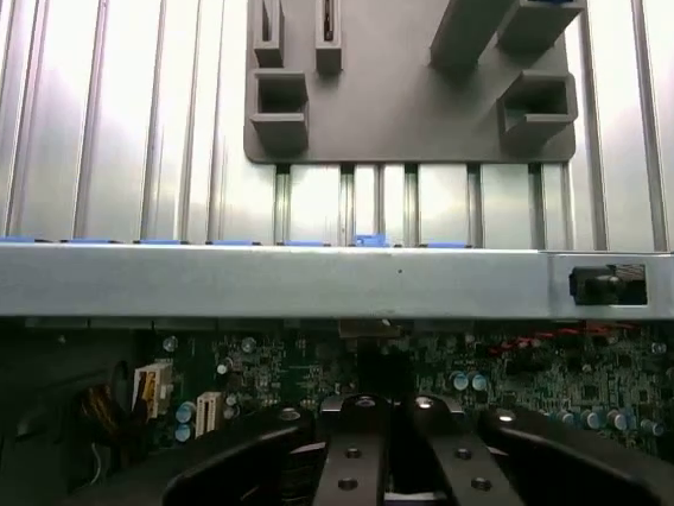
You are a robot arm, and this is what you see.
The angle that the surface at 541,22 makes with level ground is 85 deg.
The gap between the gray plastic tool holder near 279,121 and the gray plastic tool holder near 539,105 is 12cm.
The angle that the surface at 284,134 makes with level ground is 87 deg.
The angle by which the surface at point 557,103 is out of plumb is 12 deg.
